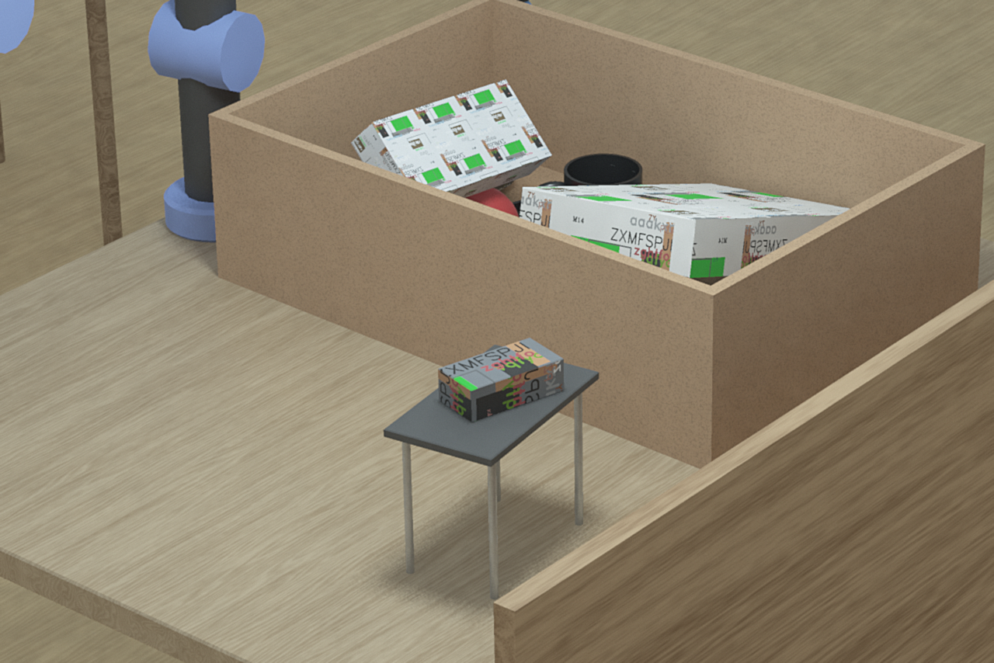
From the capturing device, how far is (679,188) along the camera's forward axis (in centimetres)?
326.7

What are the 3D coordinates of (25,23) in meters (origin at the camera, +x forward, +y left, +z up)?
(3.046, 0.418, 0.273)

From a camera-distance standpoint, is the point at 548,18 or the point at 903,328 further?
the point at 548,18

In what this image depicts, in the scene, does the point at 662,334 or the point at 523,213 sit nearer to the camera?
the point at 662,334

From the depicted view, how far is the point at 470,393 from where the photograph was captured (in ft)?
8.95

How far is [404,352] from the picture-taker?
3.15 m

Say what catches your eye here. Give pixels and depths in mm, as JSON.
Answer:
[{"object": "box", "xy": [457, 142], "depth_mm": 3217}]

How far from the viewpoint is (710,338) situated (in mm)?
2885

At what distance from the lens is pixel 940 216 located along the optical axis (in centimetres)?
310.8

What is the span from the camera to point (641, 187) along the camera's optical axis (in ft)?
10.62

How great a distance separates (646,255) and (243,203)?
42.3 centimetres

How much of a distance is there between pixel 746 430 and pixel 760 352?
2.81 inches

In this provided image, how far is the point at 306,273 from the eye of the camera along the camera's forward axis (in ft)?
10.53

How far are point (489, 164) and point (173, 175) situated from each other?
1977mm

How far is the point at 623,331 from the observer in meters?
2.95

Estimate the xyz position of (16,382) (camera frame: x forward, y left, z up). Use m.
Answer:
(3.113, 0.435, -0.046)

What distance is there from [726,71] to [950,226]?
0.30 metres
